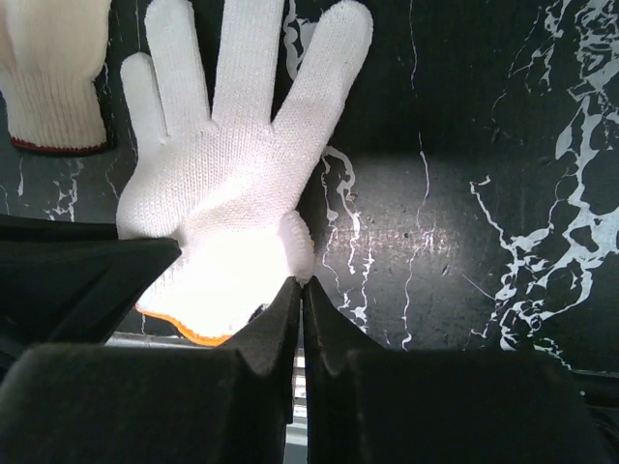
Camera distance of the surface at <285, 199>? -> 19.2 centimeters.
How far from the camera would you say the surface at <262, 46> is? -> 18.5 centimeters.
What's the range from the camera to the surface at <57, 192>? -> 26.7 centimeters.
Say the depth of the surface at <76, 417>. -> 2.9 centimeters.
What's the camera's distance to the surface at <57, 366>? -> 3.2 centimeters.
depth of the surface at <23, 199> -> 27.5 centimeters.
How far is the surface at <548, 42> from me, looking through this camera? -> 17.4 centimeters.
